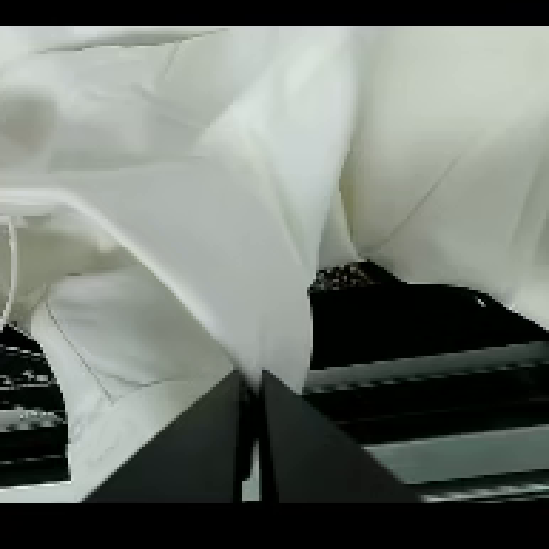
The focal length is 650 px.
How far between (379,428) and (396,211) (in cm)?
12.3

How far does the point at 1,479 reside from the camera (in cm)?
34.4

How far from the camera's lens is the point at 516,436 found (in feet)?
1.104

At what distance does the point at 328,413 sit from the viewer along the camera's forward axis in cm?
33.4

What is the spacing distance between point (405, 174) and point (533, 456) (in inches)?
6.79

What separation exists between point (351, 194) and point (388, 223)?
0.021 metres

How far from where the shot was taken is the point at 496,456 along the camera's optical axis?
13.39 inches

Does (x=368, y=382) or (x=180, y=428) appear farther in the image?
(x=368, y=382)

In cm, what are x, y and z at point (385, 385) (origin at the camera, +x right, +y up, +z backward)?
(5.6, -5.6, -32.9)

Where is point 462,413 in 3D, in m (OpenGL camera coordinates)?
(0.095, -0.071, -0.333)

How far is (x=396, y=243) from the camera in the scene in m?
0.278

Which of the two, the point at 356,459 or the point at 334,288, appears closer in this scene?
the point at 356,459

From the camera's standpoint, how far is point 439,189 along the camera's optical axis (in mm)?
267

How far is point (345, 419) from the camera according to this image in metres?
0.335

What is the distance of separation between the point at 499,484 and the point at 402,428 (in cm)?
6.1

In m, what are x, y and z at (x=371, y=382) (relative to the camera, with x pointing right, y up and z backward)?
(0.049, -0.054, -0.329)

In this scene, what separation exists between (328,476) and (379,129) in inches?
6.46

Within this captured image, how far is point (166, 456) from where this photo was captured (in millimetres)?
139

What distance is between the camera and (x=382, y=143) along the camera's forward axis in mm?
260

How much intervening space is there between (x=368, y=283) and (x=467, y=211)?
0.205 feet
